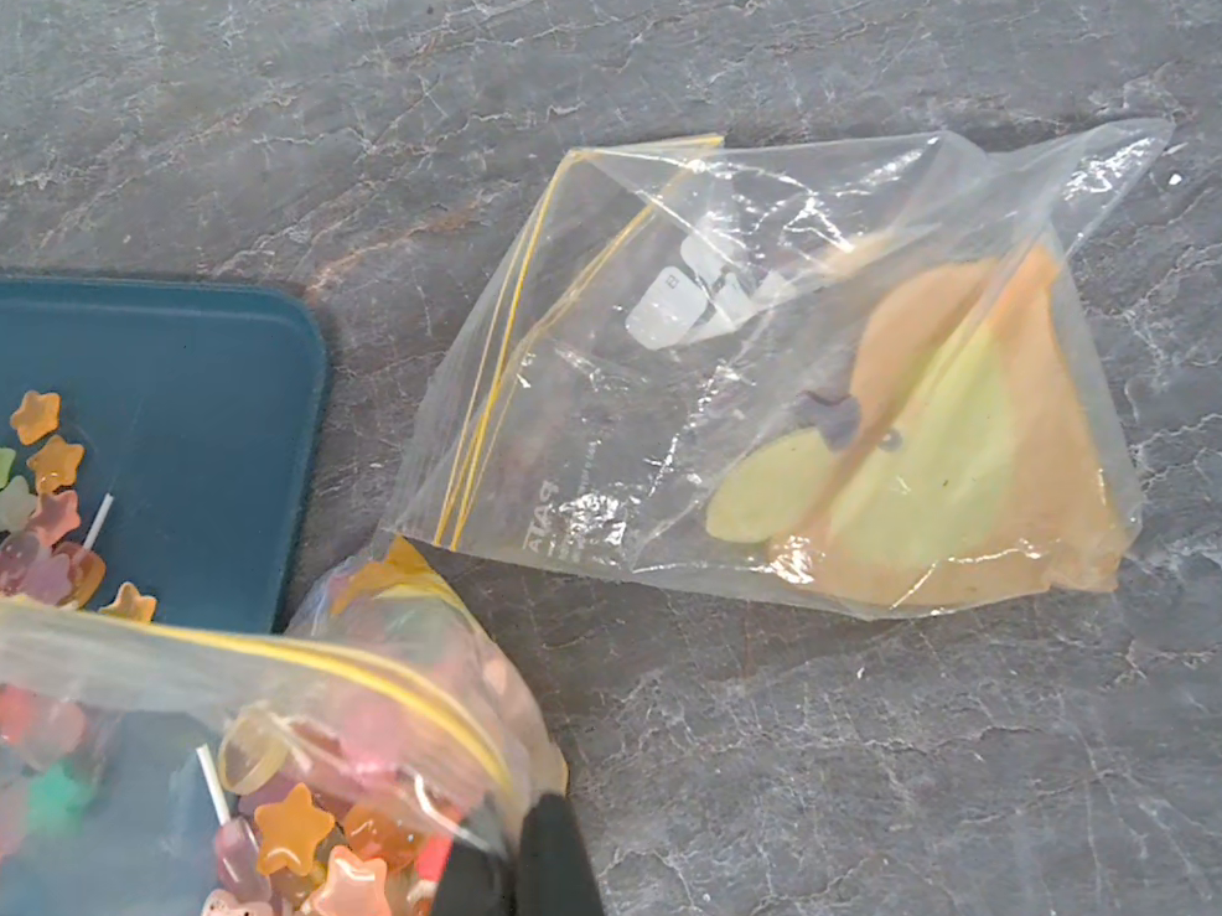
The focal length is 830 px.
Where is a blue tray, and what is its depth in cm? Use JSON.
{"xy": [189, 371], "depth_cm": 34.3}
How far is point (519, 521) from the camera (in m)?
0.297
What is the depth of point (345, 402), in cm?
32.9
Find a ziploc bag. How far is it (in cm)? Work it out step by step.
Pixel: (766, 391)
Opposite edges: (427, 396), (1098, 364)
Size in the image = sqrt((1098 - 427)**2 + (396 - 364)**2) = 672 px
Physical size ~ 22.8 cm
Depth = focal length * physical size / size in the image = 830 * 22.8 / 672 = 28.2 cm
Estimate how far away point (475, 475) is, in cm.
30.6
